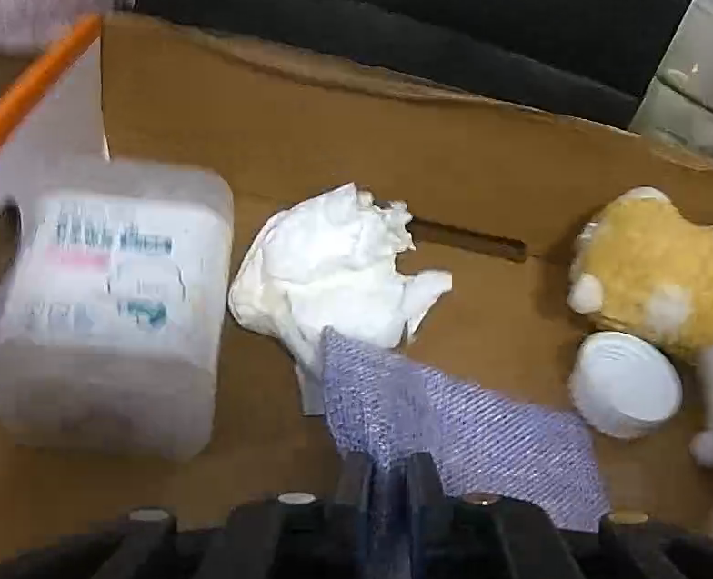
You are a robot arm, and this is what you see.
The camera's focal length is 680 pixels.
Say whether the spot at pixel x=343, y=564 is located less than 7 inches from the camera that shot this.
yes
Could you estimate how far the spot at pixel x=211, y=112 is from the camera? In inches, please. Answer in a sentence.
In camera coordinates, the spot at pixel x=211, y=112 has a depth of 9.9 inches.
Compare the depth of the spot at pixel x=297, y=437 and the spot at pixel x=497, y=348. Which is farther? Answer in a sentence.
Of the spot at pixel x=297, y=437 and the spot at pixel x=497, y=348, the more remote from the camera is the spot at pixel x=497, y=348.
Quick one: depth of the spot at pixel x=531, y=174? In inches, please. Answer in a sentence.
From the viewpoint of this photo, the spot at pixel x=531, y=174 is 10.3 inches away.
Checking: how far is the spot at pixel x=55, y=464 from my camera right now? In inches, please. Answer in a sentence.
In this image, the depth of the spot at pixel x=55, y=464 is roughly 7.0 inches.
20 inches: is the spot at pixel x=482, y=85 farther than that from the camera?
no
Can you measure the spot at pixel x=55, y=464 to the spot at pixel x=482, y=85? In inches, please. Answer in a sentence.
The spot at pixel x=55, y=464 and the spot at pixel x=482, y=85 are 9.9 inches apart.
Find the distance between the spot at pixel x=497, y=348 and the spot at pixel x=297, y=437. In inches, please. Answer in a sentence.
In the real scene, the spot at pixel x=497, y=348 and the spot at pixel x=297, y=437 are separated by 3.5 inches, point to point.
